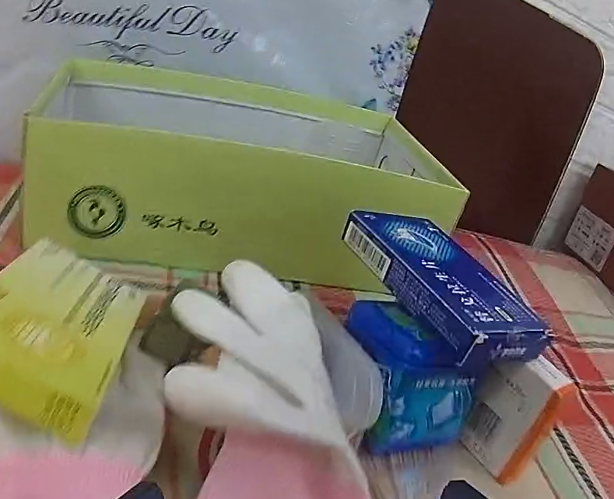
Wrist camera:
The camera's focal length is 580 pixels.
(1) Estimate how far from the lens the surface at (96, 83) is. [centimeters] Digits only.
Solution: 43.0
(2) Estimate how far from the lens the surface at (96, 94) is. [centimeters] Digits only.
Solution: 43.4
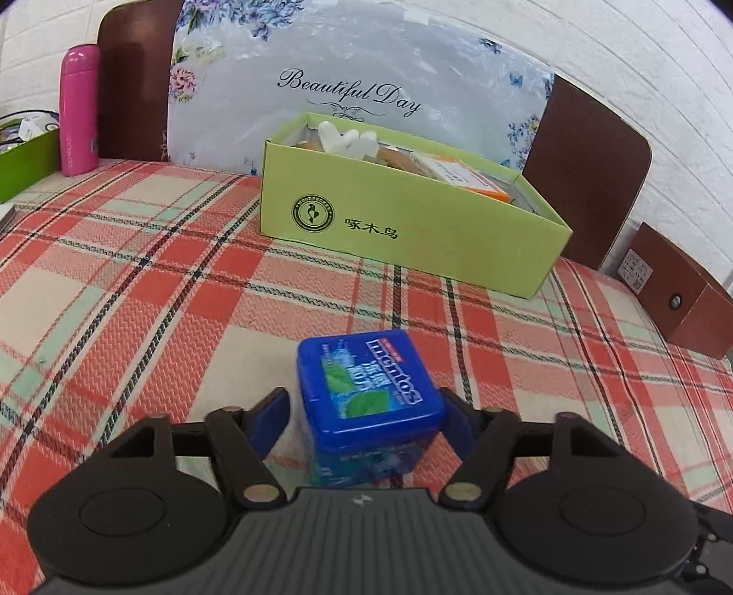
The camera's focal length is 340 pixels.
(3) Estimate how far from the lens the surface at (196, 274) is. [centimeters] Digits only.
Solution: 23.6
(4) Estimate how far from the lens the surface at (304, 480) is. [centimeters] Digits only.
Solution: 14.5
